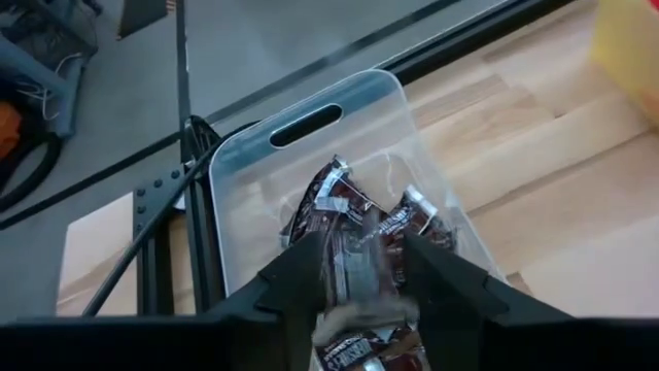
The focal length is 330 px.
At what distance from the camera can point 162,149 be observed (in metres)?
1.743

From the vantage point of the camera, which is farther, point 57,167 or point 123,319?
point 57,167

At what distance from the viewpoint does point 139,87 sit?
82.20 inches

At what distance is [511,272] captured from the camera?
21.4 centimetres

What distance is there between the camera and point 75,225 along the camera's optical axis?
0.372 metres

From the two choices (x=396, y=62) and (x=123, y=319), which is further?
(x=396, y=62)

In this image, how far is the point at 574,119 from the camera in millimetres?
245

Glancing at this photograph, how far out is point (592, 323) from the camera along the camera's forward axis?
3.9cm

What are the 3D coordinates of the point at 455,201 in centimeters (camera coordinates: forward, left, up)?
(24.6, -9.1, -0.9)

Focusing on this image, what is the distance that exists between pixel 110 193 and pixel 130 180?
0.415 ft

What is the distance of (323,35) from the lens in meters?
1.734

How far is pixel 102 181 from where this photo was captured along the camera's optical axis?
5.883 feet

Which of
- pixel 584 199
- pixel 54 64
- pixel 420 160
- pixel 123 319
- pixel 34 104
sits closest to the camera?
pixel 123 319

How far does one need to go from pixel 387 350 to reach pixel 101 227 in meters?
0.327

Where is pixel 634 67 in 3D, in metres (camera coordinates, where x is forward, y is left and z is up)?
(0.218, -0.199, 0.080)

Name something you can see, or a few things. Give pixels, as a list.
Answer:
- clear bin [258, 170]
- dark brown bar [389, 260]

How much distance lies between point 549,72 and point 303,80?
4.804 feet

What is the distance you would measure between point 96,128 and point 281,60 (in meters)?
1.274
